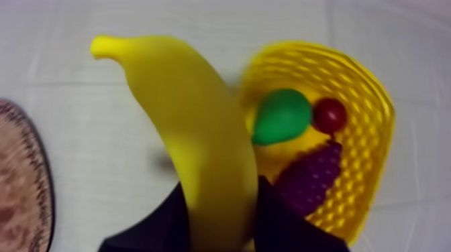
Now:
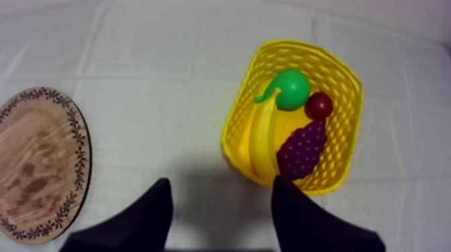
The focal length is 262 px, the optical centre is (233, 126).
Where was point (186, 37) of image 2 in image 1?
[157, 21]
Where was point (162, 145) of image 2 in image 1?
[132, 174]
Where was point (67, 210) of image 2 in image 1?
[39, 244]
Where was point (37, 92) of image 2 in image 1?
out of view
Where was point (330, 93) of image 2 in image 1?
[347, 104]
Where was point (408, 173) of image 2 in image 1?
[424, 195]
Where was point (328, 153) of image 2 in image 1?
[338, 190]
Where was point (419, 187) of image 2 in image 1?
[433, 209]
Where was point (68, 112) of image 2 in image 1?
[23, 132]
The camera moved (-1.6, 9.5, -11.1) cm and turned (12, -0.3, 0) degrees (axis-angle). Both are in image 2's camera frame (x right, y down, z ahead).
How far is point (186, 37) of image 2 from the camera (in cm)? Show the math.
Same point in image 1: (157, 21)
Lens distortion: too large to triangulate
Depth by eye: about 46.9 cm
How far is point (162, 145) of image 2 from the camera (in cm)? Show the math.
Same point in image 1: (132, 174)
Lens distortion: too large to triangulate
Depth by eye: about 40.9 cm
